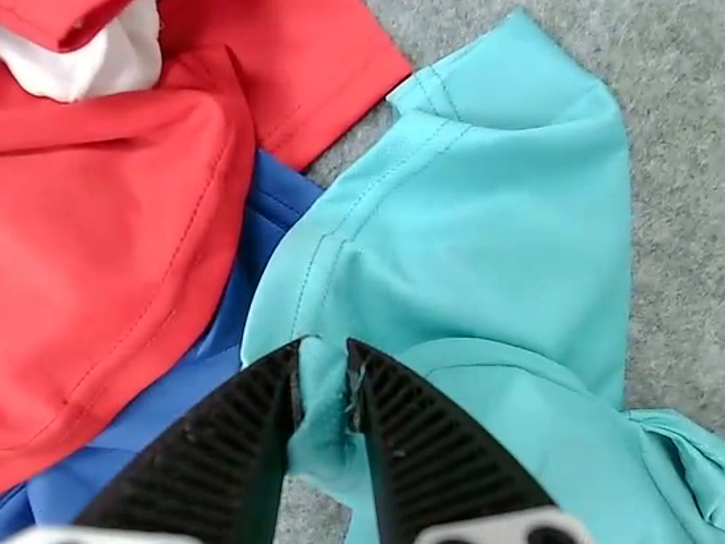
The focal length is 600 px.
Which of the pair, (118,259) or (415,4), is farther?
(415,4)

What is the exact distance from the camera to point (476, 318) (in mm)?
205

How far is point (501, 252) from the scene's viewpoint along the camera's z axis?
0.206 m

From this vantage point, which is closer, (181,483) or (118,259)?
(181,483)

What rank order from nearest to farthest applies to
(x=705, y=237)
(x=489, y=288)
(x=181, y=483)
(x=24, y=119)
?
(x=181, y=483), (x=24, y=119), (x=489, y=288), (x=705, y=237)

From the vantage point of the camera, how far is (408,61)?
0.218 metres

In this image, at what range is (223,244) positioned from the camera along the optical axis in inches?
7.29

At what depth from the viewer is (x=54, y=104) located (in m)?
0.170

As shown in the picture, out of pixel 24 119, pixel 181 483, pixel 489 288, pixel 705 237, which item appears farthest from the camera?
pixel 705 237

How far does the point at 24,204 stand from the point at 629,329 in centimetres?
22.7

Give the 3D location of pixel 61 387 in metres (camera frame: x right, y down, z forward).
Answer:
(-0.091, 0.035, 0.182)

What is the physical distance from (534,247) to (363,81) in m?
0.085

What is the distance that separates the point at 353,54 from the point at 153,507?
0.172 meters

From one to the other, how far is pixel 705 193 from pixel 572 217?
7.0 centimetres

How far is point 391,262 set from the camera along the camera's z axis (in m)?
0.193

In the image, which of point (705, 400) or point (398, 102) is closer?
point (398, 102)

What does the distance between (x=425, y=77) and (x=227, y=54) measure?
0.070 metres

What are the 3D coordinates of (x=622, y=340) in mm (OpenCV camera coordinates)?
(99, 26, 231)

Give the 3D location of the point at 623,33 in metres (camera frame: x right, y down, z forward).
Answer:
(0.097, -0.089, 0.223)

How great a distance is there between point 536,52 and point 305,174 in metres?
0.095

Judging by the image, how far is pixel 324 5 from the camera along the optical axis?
0.209 meters

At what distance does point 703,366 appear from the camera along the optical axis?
0.860 ft

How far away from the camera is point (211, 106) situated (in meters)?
0.181
